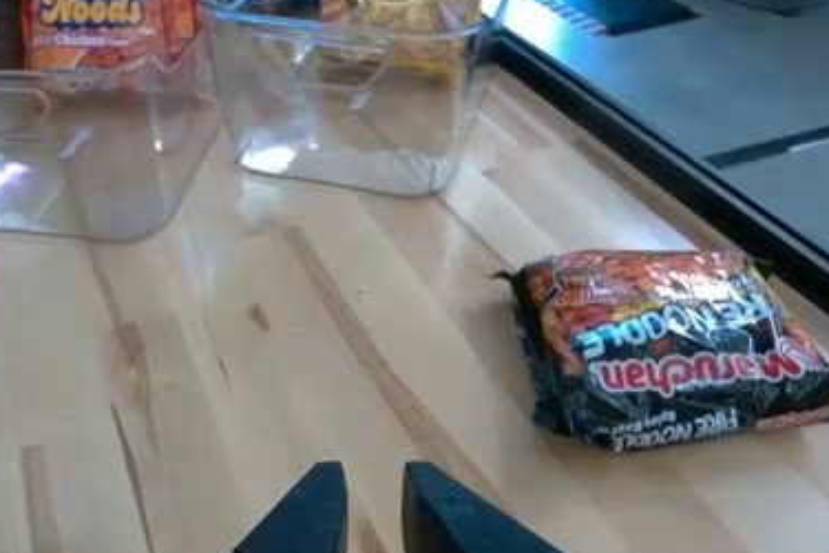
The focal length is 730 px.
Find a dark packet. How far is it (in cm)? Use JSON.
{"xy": [673, 357], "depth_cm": 30.6}
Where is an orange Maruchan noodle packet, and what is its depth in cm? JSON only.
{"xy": [98, 27], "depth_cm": 46.7}
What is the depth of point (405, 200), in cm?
45.6
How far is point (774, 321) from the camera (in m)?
0.31
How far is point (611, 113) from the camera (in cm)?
50.2
